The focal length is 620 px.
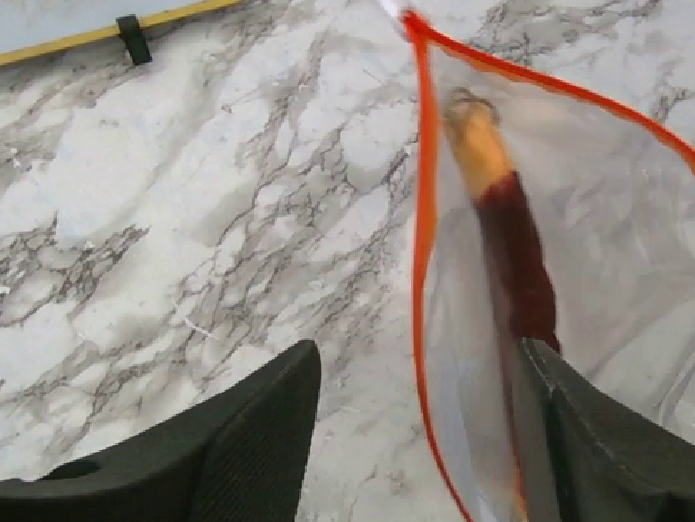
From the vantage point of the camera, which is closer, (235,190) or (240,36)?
(235,190)

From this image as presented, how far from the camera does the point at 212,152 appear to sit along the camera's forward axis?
0.455 metres

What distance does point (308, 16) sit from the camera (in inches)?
19.38

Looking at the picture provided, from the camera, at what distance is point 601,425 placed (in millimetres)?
85

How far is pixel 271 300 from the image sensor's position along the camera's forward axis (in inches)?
16.70

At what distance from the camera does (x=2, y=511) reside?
1.86 inches

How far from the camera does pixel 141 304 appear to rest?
0.421 meters

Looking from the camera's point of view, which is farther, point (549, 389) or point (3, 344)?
point (3, 344)

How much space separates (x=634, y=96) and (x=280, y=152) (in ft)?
0.948

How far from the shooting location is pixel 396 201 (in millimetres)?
448

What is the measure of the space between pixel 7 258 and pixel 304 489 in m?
0.237

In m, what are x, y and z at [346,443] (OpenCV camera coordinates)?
(0.000, 0.116, 0.397)

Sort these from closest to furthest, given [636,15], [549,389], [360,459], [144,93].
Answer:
[549,389] → [360,459] → [144,93] → [636,15]

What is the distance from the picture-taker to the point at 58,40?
44.4cm

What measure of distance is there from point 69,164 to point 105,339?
124 millimetres

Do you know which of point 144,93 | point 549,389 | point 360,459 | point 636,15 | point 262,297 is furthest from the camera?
point 636,15

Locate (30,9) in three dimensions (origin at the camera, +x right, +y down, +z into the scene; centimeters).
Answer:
(-19.9, -16.0, 43.3)

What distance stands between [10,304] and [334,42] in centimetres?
28.6

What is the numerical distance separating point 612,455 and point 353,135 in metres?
0.407

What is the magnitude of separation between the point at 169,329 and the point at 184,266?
42 millimetres

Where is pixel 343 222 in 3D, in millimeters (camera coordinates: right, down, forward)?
(-1, -26, 442)

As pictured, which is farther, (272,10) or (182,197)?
(272,10)

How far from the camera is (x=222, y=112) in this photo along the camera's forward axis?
0.465 meters
